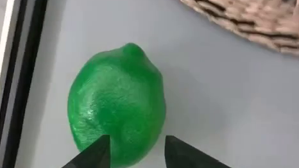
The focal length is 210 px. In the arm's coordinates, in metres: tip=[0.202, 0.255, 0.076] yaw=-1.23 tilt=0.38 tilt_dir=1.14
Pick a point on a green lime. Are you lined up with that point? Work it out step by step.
Green lime: at (117, 106)
Where the gripper would land: (143, 137)
Error right in the image ≈ -0.015 m
Error up in the image ≈ 0.019 m
Image right, in the arm's axes = (cos(yaw), sin(yaw)) = (cos(-1.23), sin(-1.23)) = (0.334, -0.942)
Image up, in the arm's axes = (-sin(yaw), cos(yaw)) = (0.942, 0.334)
Move = error right × image right + error up × image up = -0.015 × (0.334, -0.942) + 0.019 × (0.942, 0.334) = (0.013, 0.020) m
New position = tip + move = (0.202, 0.255) + (0.013, 0.020) = (0.215, 0.275) m
Length of the move = √(0.013² + 0.020²) = 0.024 m
Lined up (within 0.02 m)? 0.024 ≥ 0.02, so no
